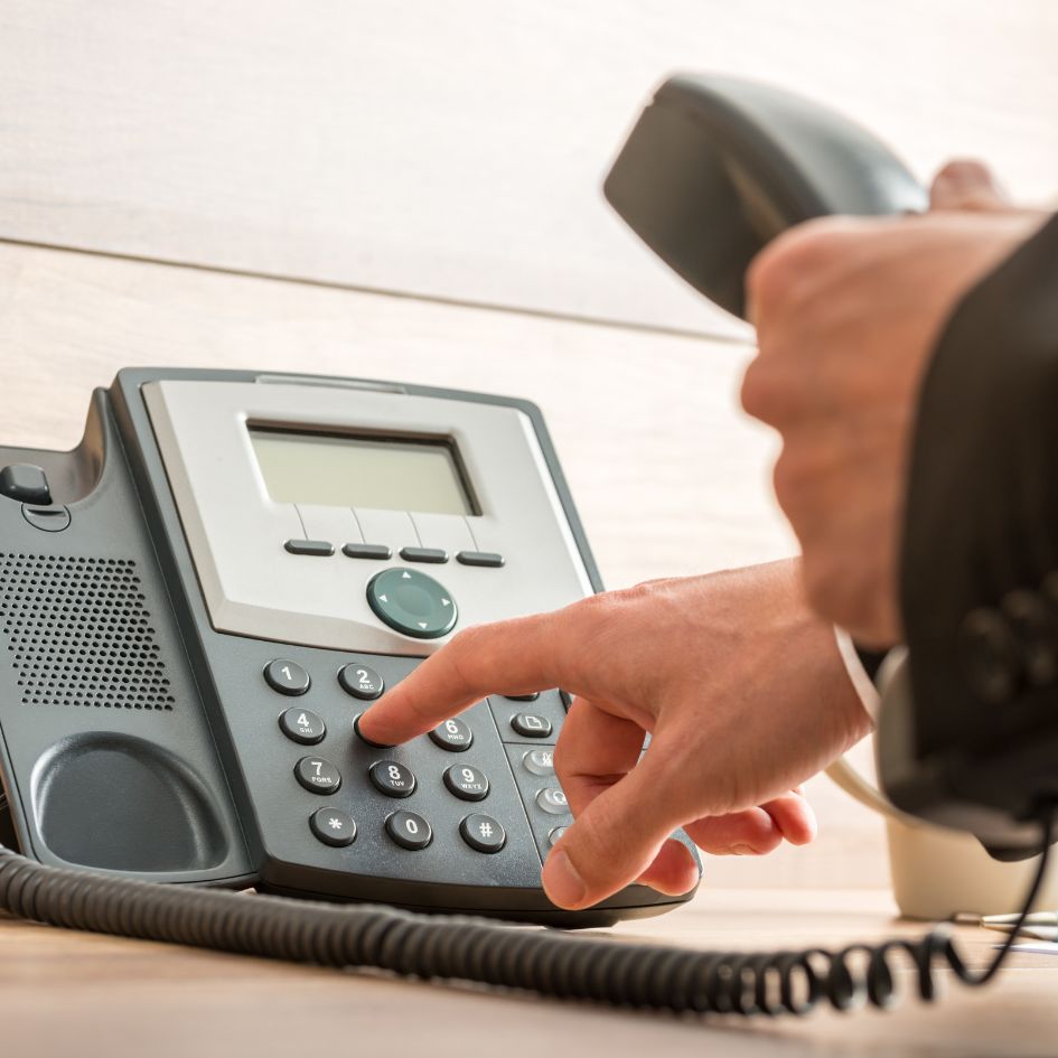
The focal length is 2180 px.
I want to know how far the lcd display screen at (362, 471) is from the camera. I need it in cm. about 64.9 centimetres
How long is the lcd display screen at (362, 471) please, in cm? about 6.3 centimetres
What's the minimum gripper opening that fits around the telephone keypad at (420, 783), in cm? about 7.6 centimetres
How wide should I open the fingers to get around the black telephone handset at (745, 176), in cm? about 5.3 centimetres
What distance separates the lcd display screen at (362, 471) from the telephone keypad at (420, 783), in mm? about 123 millimetres
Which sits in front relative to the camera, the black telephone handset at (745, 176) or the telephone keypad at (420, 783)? the black telephone handset
